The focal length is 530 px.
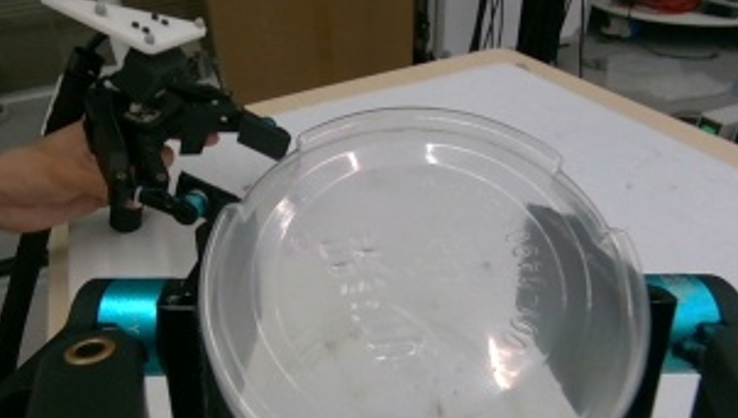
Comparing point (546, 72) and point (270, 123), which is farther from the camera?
point (546, 72)

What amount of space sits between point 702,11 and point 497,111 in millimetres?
2612

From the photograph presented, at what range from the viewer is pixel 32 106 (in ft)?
5.93

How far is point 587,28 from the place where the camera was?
274.7 cm

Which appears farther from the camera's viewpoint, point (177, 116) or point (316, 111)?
point (316, 111)

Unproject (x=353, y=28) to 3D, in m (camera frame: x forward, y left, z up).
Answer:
(1.944, 0.062, 0.655)

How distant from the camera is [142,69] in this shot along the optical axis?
12.39 inches

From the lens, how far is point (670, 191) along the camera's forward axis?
418 millimetres

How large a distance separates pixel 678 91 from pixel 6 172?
241.0 centimetres

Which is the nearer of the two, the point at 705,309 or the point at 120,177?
the point at 705,309

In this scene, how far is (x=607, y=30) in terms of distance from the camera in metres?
2.81

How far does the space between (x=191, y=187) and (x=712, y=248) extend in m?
0.34

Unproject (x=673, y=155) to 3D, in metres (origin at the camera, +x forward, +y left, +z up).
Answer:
(0.464, -0.255, 0.045)

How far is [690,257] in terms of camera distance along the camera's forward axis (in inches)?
13.93

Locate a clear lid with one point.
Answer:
[416,326]

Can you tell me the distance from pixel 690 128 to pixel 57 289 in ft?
1.90

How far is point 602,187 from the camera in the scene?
0.42 m

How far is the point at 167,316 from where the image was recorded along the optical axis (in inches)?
3.09
